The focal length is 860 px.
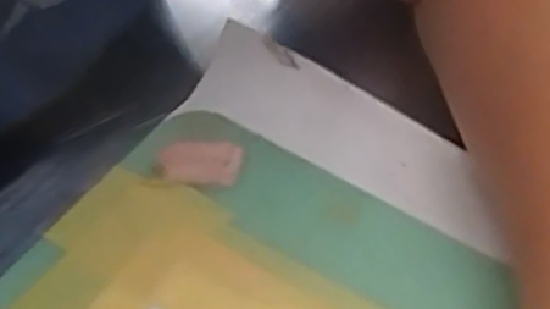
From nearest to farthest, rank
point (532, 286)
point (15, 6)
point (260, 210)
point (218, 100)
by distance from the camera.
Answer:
1. point (532, 286)
2. point (15, 6)
3. point (260, 210)
4. point (218, 100)

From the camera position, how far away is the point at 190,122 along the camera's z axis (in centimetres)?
36.0

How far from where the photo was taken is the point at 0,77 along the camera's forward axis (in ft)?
1.032

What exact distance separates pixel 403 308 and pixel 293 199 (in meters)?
0.062

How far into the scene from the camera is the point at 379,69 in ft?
1.270

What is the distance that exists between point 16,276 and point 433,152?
6.48 inches

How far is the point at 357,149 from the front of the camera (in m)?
0.357

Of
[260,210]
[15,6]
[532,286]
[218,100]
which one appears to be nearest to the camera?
[532,286]

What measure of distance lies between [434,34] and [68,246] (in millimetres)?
169

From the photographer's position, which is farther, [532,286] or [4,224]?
[4,224]

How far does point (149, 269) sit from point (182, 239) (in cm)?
1.6

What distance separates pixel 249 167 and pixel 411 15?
10.4cm

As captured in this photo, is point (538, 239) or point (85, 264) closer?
point (538, 239)

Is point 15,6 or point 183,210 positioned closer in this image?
point 15,6

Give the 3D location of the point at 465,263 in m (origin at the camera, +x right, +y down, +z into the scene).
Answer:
(0.071, 0.040, 0.317)

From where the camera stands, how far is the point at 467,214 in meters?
0.330

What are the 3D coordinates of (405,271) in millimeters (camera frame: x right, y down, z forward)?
(48, 43, 317)

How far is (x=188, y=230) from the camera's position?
0.333 metres

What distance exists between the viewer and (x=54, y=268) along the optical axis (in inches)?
12.80

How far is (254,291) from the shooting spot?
1.038 feet

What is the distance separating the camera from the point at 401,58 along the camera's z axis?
0.383 m

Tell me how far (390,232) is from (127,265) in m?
0.098

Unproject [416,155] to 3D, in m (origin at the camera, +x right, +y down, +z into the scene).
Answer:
(0.058, 0.001, 0.348)
